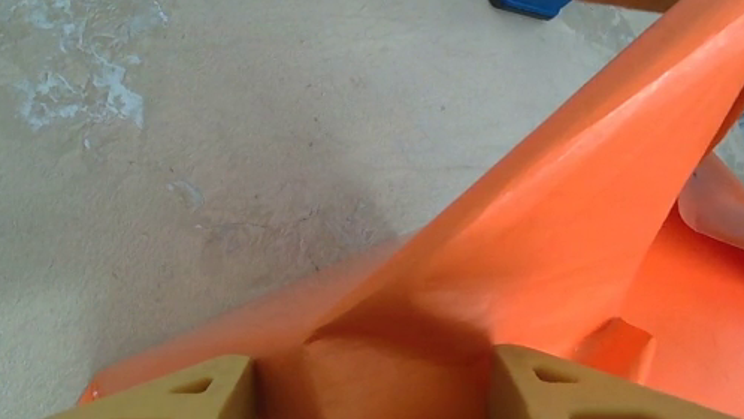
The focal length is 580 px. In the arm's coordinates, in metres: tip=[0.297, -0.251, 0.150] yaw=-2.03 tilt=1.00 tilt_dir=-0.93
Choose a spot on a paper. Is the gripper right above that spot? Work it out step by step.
Paper: pixel (383, 409)
Spot straight below the gripper: (368, 376)
Gap right in the image: about -0.006 m, ignoring height (the point only appears right of the landing spot because of the viewpoint)
Gap up in the image: about -0.005 m
Image right, in the arm's axes = (cos(yaw), sin(yaw)) = (cos(-2.03), sin(-2.03)) = (-0.443, -0.896)
Image up, in the arm's axes = (-sin(yaw), cos(yaw)) = (0.896, -0.443)
Move = gap right * image right + gap up * image up = -0.006 * (-0.443, -0.896) + (-0.005) * (0.896, -0.443) = (-0.002, 0.008) m
Goal = tip + move = (0.297, -0.251) + (-0.002, 0.008) = (0.295, -0.243) m
Length of the move = sqrt((-0.002)^2 + 0.008^2) = 0.008 m
Lined up (within 0.02 m)? 0.008 < 0.02, so yes
